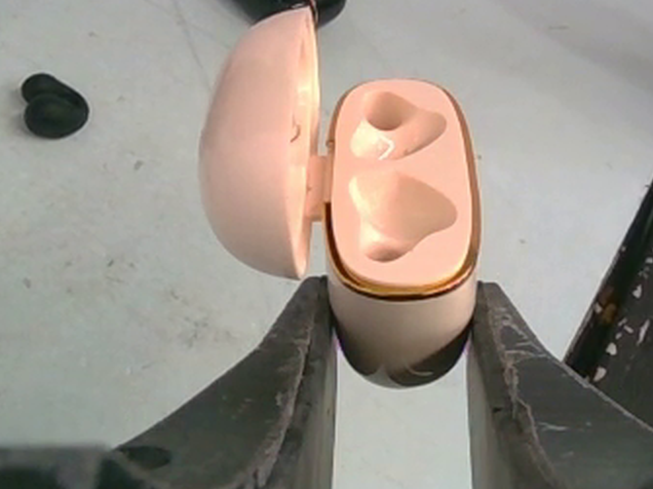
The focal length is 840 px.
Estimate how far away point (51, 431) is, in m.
0.236
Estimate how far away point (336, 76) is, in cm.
36.6
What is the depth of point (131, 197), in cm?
29.3
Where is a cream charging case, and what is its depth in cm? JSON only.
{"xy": [386, 188], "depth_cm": 12.6}
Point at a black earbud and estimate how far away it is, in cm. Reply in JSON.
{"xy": [55, 115], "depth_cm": 29.4}
